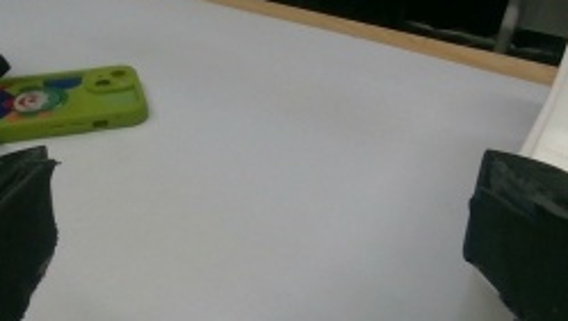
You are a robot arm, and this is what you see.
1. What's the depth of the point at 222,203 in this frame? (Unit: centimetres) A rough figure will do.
27
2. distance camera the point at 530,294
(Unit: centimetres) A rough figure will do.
8
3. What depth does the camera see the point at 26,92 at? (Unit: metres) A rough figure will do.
0.34
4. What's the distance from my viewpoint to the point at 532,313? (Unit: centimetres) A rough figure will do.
8
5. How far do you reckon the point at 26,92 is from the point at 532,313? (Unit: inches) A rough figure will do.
14
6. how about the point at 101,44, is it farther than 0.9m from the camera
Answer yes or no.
no
